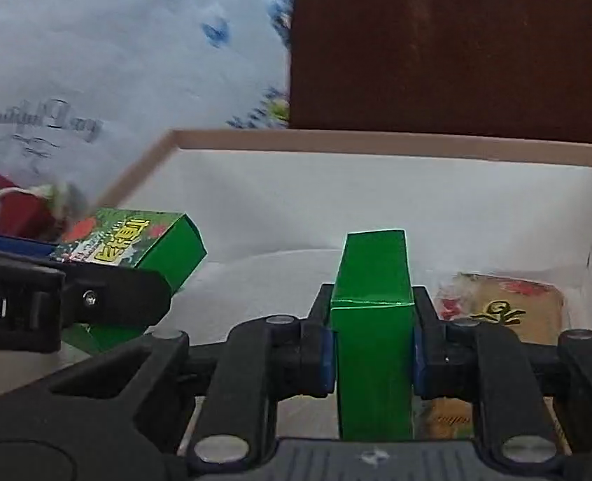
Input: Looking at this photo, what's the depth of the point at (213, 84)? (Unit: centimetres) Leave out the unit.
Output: 33.4
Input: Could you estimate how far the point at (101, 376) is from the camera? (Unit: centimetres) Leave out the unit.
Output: 8.2
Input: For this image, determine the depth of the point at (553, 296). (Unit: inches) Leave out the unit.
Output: 12.4
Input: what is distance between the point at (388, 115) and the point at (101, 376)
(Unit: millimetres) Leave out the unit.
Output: 273
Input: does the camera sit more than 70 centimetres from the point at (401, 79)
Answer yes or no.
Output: no
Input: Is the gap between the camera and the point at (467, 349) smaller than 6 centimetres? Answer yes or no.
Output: no
